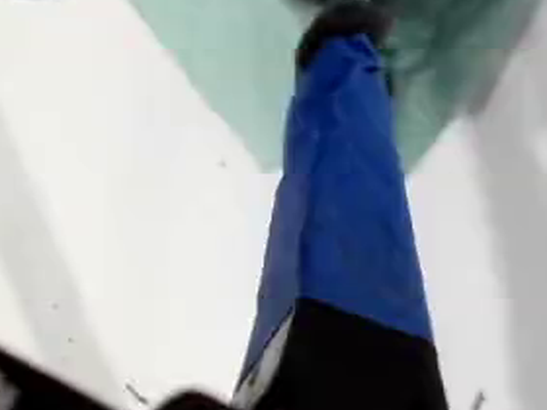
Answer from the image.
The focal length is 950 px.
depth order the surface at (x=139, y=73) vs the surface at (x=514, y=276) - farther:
The surface at (x=139, y=73).
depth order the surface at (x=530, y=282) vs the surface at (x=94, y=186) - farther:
The surface at (x=94, y=186).
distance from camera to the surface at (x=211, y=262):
383mm.
